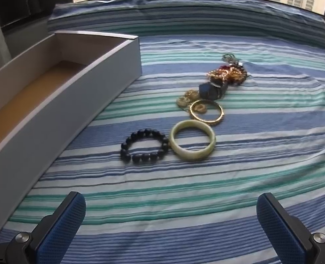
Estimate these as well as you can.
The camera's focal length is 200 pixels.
In this image, the depth of the long white box at pixel column 46, row 112 is roughly eleven inches.
Measured from the camera, the striped cloth at pixel column 271, row 149 is thirteen inches away.
As the crow flies, the folded striped roll at pixel column 188, row 19 to the dark watch at pixel column 212, row 91 is sixteen inches.
The dark watch at pixel column 212, row 91 has a depth from the camera of fifteen inches.
The range from the camera to the point at column 161, row 31 is twenty-six inches.
The segment joining the striped cloth at pixel column 271, row 149 and the point at column 231, row 190 has a length of five inches.
